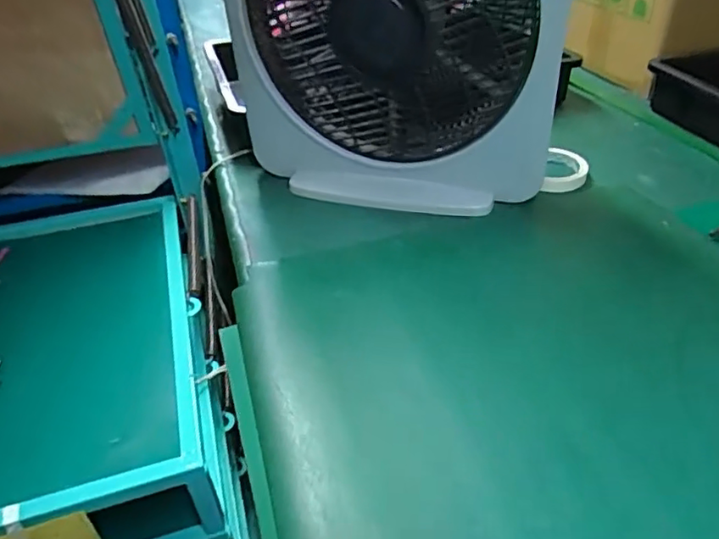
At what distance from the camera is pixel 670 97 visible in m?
0.838

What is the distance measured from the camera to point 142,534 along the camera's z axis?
62.1 cm

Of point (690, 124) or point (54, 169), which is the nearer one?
point (690, 124)

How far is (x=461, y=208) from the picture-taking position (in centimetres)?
66.7

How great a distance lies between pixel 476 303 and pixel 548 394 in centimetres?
11.6

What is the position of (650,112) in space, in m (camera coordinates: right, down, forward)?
(0.464, -0.251, 0.875)

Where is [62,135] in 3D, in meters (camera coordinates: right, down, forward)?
(-0.405, -0.184, 0.816)

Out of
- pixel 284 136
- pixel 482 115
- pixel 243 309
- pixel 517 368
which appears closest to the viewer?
pixel 517 368

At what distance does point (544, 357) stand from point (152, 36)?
2.172 feet

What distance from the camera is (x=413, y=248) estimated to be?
2.000 ft

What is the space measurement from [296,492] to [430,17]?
447 mm

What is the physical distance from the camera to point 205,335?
87.0 centimetres

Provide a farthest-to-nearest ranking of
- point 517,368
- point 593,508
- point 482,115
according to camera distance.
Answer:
point 482,115 > point 517,368 > point 593,508

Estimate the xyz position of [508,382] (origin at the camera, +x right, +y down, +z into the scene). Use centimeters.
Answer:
(12.3, 9.3, 46.2)

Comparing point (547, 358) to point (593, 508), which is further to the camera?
point (547, 358)

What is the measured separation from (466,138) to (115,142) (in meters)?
0.535

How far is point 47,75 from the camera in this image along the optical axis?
75.3cm

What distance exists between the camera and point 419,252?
23.89 inches

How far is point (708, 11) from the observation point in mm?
877

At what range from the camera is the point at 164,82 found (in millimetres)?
835

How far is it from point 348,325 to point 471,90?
284 mm

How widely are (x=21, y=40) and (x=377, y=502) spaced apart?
69.1 cm

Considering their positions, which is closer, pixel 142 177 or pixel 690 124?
pixel 690 124
